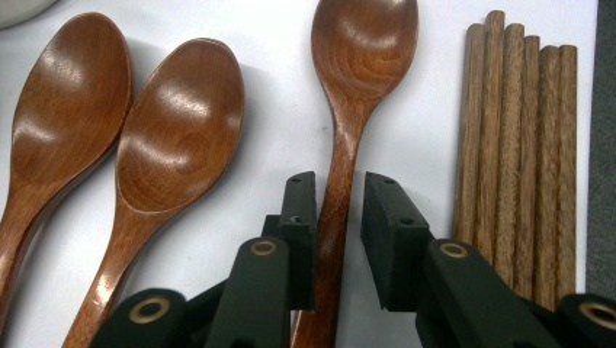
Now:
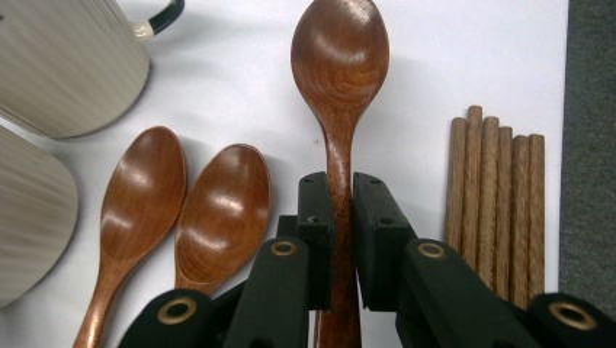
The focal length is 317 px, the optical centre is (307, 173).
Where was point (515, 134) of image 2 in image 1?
[543, 44]
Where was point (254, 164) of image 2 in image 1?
[225, 66]
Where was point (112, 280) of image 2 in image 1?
[27, 209]
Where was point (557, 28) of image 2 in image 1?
out of view
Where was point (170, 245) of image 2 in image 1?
[113, 170]
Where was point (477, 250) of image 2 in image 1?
[497, 175]
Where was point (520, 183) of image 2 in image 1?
[550, 99]
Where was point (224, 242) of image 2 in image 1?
[183, 165]
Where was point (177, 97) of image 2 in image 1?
out of view
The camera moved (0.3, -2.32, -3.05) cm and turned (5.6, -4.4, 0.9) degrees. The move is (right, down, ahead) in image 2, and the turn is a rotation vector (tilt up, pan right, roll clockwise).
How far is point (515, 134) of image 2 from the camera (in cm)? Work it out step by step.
In image 1: (543, 44)
Lens distortion: small
With the camera's turn undone = (543, 44) rotated by (-5.6, 4.4, -0.9) degrees = (572, 68)
Parallax in y = 68 − 134 = -66 px
Pixels from centre = 68 − 173 = -105 px
Depth = (focal length × move down − pixels from centre × move ahead) / parallax = (317 × (-2.32) − (-105) × (-3.05)) / (-66) = (-735.44 − 320.25) / (-66) = -1055.69 / (-66) = 16.0 cm
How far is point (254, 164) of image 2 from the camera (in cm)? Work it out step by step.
In image 1: (225, 66)
Lens distortion: small
With the camera's turn undone = (225, 66) rotated by (-5.6, 4.4, -0.9) degrees = (251, 102)
Parallax in y = 102 − 164 = -62 px
Pixels from centre = 102 − 173 = -71 px
Depth = (focal length × move down − pixels from centre × move ahead) / parallax = (317 × (-2.32) − (-71) × (-3.05)) / (-62) = (-735.44 − 216.55) / (-62) = -951.99 / (-62) = 15.4 cm
